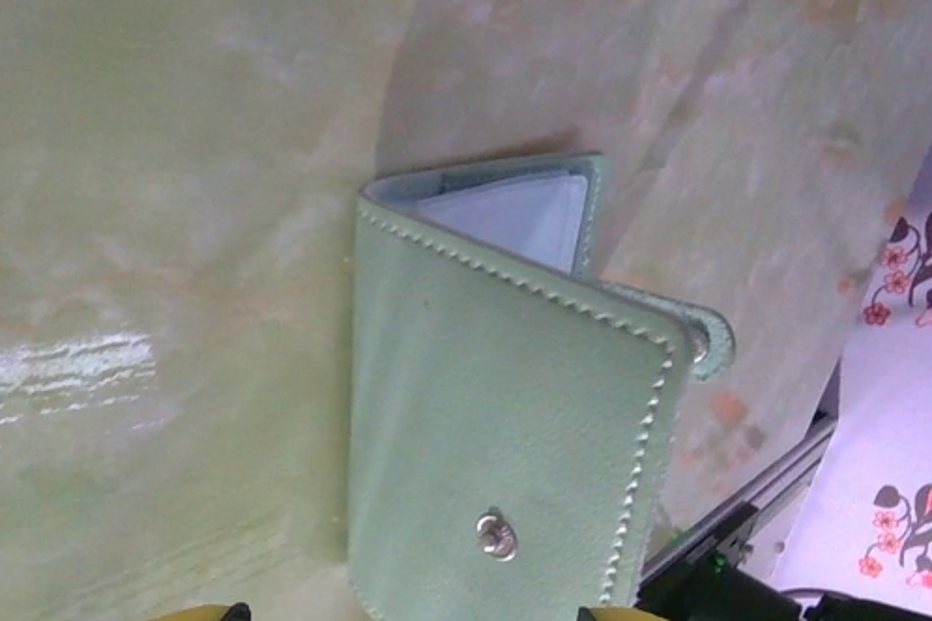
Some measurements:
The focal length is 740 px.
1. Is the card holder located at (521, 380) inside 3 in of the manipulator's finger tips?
Yes.
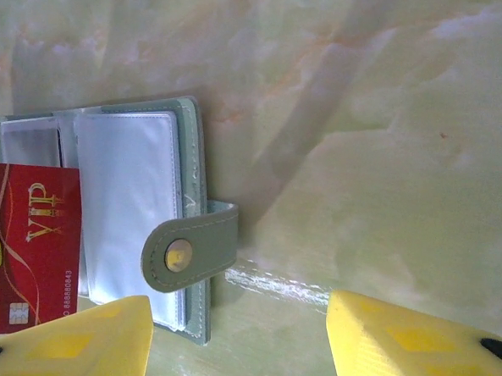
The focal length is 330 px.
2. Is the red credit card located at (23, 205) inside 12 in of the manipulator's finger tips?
Yes.
